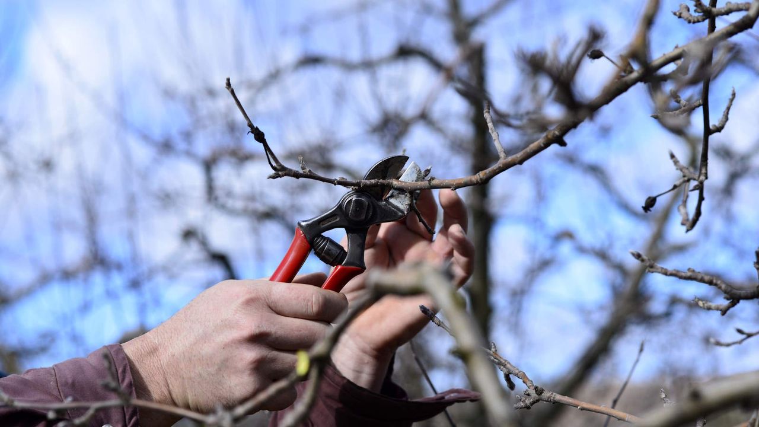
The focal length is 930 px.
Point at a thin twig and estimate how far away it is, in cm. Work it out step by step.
Location: (533, 389)
Edges: (419, 307), (633, 422)
Apparent size = √((633 − 419)² + (422 − 307)²) = 243 px
Actual size ≈ 16.0 cm
Depth = focal length × actual size / apparent size = 930 × 16.0 / 243 = 61.2 cm
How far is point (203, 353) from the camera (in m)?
0.69
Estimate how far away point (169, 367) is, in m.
0.70
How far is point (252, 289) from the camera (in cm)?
69.5
